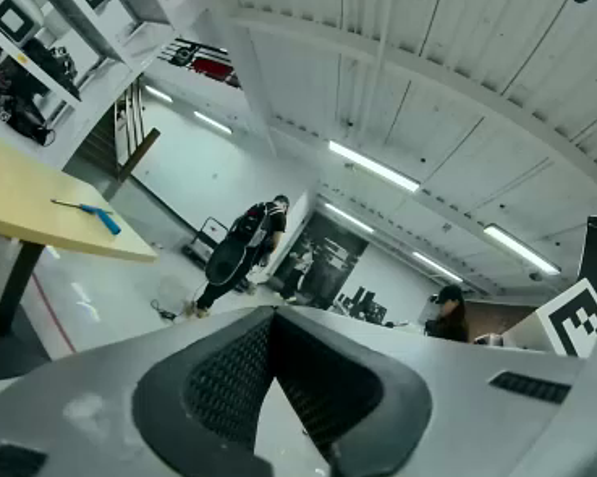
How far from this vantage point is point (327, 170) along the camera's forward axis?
192.39 inches

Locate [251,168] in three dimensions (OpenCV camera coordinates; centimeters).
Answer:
(-100.7, -149.7, 506.9)

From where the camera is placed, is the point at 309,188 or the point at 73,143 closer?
the point at 73,143

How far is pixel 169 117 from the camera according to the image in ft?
17.114

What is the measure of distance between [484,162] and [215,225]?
4.111 meters

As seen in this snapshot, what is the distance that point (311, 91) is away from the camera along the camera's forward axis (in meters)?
2.772

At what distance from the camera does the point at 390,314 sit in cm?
630.4

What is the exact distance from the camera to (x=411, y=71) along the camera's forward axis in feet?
5.108

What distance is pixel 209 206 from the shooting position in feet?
16.205

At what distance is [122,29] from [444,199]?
4275 mm

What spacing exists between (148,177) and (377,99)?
204.46 inches

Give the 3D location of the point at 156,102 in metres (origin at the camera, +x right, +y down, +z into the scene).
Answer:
(-3.854, -3.609, 5.280)

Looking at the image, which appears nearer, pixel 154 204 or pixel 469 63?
pixel 469 63

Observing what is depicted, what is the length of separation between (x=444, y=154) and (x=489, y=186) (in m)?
0.687

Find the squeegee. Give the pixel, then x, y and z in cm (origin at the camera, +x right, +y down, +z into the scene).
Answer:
(88, 211), at (-73.6, -6.8, 68.0)

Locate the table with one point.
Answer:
(13, 194)

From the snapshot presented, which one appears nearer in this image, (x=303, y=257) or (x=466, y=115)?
(x=466, y=115)

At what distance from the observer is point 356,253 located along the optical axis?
6695mm

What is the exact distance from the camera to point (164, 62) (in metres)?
4.447
